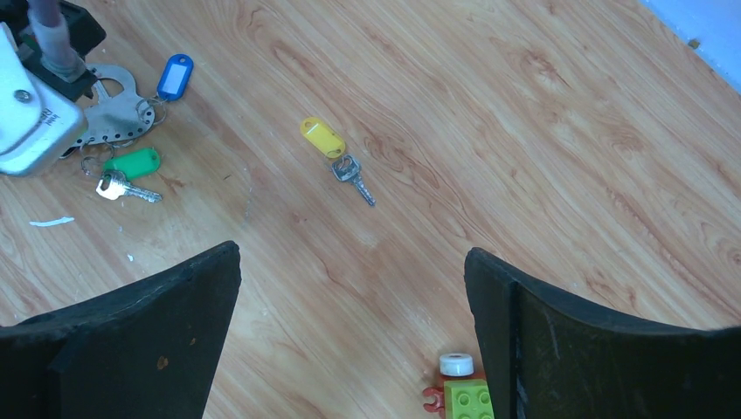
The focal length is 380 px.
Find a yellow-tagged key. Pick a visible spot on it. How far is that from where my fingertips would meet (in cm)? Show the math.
Where the fingertips would meet: at (351, 252), depth ≈ 14.9 cm
Yellow-tagged key: at (322, 137), depth ≈ 34.4 cm
Ahead = object depth - fingertip depth = 34.4 - 14.9 = 19.5 cm
Right of the fingertips ≈ -3.4 cm
Down from the fingertips ≈ -8.2 cm
Straight-line distance = sqrt(ahead^2 + right^2 + down^2) = sqrt(19.5^2 + (-3.4)^2 + (-8.2)^2) = 21.4 cm
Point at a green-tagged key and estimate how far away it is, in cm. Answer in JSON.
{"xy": [137, 163], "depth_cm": 32.1}
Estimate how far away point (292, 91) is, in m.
0.35
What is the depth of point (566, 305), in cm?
8.4
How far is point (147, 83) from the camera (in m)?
0.34
